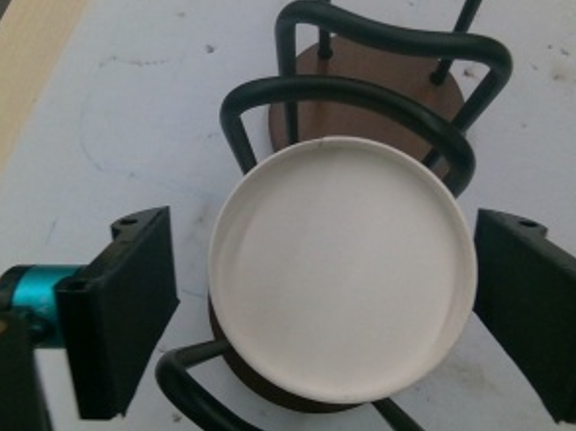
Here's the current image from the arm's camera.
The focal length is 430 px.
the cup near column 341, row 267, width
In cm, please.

4.6 centimetres

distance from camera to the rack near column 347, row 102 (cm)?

9.0 centimetres

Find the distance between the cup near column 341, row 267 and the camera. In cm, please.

7.6 centimetres

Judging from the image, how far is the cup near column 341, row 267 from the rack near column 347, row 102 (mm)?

36 millimetres

